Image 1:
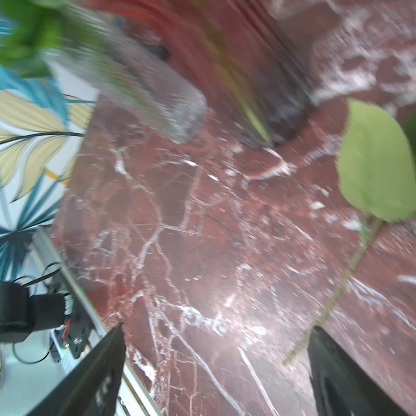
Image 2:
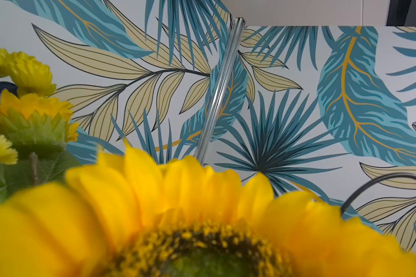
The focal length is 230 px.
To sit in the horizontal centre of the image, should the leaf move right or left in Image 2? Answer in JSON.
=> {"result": "right"}
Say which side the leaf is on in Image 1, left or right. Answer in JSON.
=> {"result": "right"}
